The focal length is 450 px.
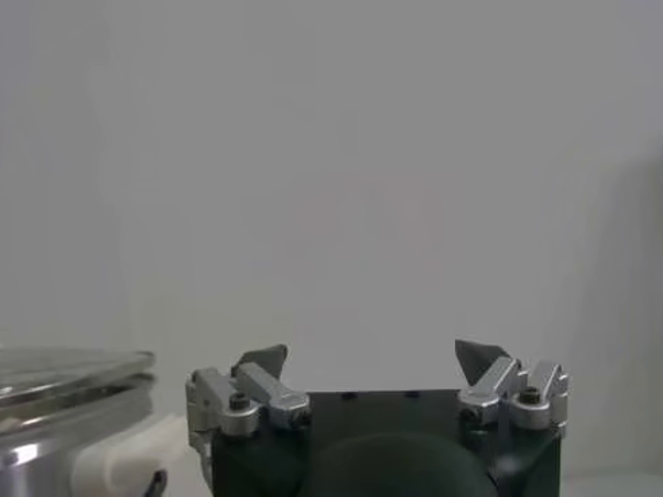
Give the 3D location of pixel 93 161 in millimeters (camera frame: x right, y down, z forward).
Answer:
(-312, -114, 607)

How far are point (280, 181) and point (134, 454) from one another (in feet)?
1.350

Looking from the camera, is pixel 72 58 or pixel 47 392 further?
pixel 72 58

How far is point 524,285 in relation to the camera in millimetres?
587

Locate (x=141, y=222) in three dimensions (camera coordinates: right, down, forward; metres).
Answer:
(-0.248, -0.034, 0.598)

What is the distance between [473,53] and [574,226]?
0.917ft

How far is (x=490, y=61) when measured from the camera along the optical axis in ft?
2.006

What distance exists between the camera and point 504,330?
58.2 centimetres

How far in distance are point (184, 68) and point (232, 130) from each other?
10.6 centimetres

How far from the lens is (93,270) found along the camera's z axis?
597mm

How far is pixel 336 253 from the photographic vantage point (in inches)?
23.13

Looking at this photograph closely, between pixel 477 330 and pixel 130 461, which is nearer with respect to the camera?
pixel 130 461

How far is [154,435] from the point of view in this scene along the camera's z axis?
0.257 m

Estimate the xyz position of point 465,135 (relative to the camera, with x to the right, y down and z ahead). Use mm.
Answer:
(185, -155, 603)

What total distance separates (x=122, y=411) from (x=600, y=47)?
73.1cm

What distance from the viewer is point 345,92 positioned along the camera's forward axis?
1.984 ft

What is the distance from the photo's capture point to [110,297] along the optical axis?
593 mm

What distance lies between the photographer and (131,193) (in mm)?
601

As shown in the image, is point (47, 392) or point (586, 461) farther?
point (586, 461)

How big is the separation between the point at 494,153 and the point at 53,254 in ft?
1.983

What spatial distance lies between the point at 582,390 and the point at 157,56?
72.8 centimetres
